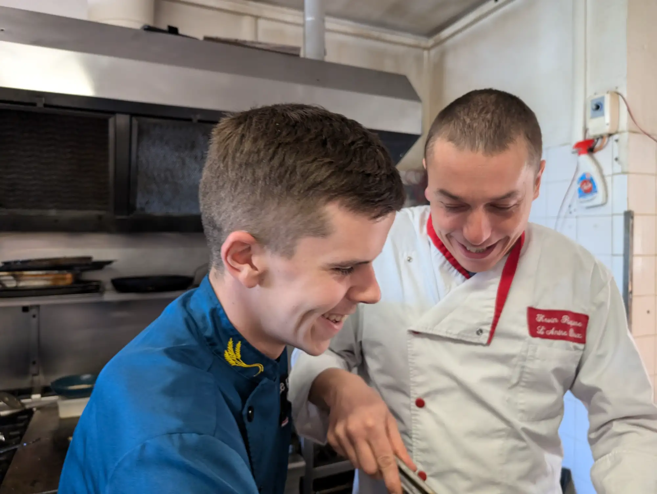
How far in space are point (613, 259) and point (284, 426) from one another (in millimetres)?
1224

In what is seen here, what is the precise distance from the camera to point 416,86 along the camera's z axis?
2314 millimetres

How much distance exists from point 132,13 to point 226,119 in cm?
121

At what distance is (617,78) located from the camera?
55.5 inches

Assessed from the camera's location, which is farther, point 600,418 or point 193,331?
point 600,418

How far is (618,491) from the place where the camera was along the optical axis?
668mm

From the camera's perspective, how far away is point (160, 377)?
48 cm

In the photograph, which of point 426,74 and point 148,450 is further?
point 426,74

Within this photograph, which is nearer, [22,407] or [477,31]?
[22,407]

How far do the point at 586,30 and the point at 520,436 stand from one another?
1.39m

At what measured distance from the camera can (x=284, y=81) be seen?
4.99 feet

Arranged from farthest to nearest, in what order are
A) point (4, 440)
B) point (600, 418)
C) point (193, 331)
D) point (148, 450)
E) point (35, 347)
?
point (35, 347)
point (4, 440)
point (600, 418)
point (193, 331)
point (148, 450)

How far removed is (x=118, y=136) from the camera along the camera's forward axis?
5.02 ft

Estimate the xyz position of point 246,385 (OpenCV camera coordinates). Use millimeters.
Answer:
(-111, 189, 607)

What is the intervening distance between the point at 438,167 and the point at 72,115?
1266mm

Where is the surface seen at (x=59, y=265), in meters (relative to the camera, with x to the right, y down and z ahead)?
(-0.93, 0.06, 1.54)

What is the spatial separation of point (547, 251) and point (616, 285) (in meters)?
0.13

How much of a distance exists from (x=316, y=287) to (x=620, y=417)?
58 cm

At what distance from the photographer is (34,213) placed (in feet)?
5.20

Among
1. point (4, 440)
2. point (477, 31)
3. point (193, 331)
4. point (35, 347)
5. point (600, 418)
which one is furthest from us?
point (477, 31)

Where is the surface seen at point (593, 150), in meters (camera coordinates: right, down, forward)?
(0.88, -0.32, 1.47)

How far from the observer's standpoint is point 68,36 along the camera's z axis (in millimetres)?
1280

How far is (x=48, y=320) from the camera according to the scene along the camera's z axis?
170 cm
